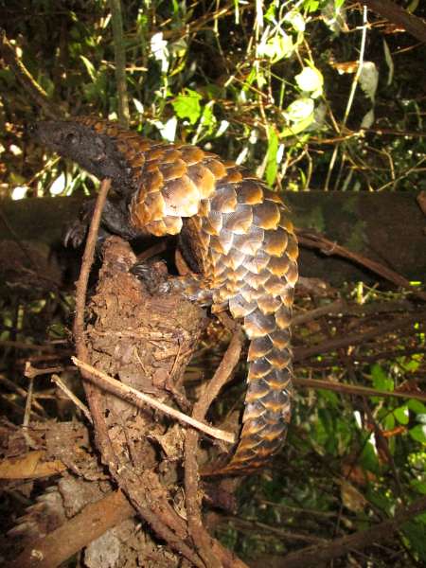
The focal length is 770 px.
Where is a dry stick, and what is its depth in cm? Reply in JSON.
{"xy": [149, 400], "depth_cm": 82.8}
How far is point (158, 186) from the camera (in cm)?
111.7
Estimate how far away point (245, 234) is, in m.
1.073
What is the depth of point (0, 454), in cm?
95.3
